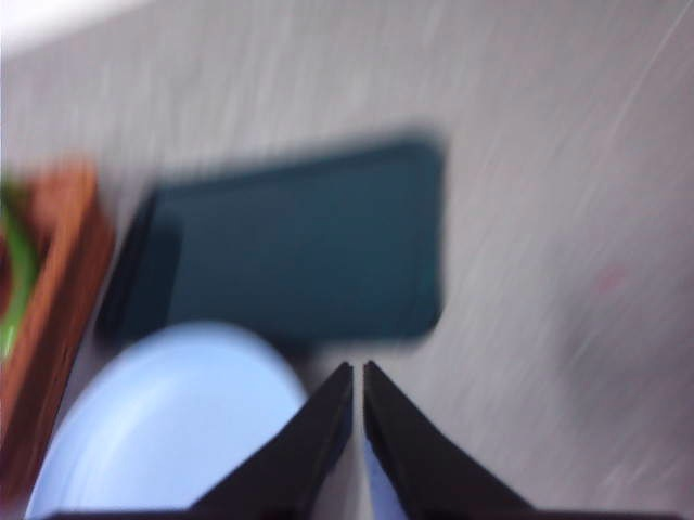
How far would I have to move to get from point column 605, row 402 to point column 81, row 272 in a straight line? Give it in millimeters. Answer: About 362 mm.
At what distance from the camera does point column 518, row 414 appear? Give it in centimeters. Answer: About 24.4 cm.
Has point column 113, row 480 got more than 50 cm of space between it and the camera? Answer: Nope.
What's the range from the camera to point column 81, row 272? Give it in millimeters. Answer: About 377 mm.
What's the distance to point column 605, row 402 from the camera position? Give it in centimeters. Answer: About 23.2 cm.
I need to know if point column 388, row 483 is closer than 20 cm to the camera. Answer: Yep.
